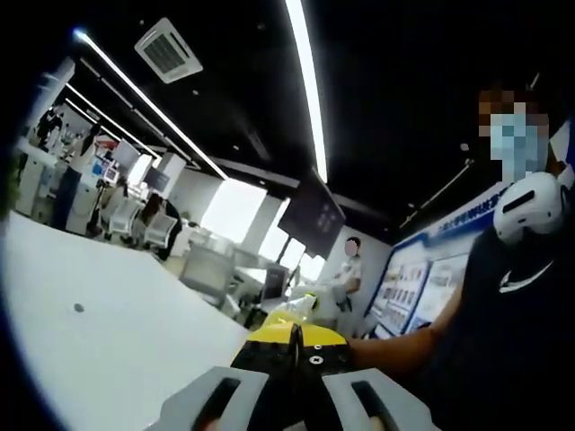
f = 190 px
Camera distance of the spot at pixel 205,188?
It's 554.5 cm away.
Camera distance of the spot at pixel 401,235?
It's 398.3 cm away.
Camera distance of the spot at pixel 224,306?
It's 148.7 cm away.
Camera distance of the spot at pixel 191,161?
It's 523.7 cm away.
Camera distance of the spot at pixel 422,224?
It's 302.2 cm away.
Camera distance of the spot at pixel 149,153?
It's 491.4 cm away.
